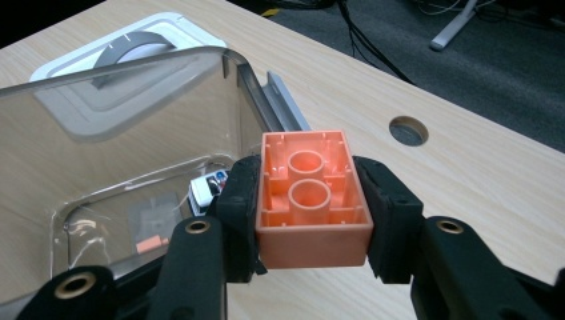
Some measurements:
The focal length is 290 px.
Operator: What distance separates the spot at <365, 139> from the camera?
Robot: Roughly 0.358 metres.
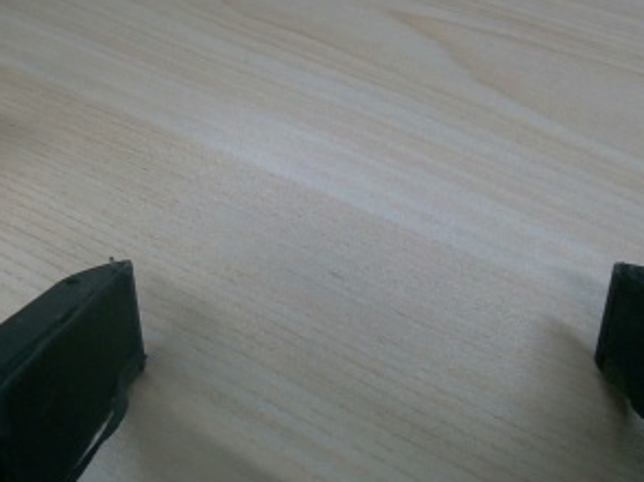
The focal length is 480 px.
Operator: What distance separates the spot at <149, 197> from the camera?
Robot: Roughly 0.116 metres.
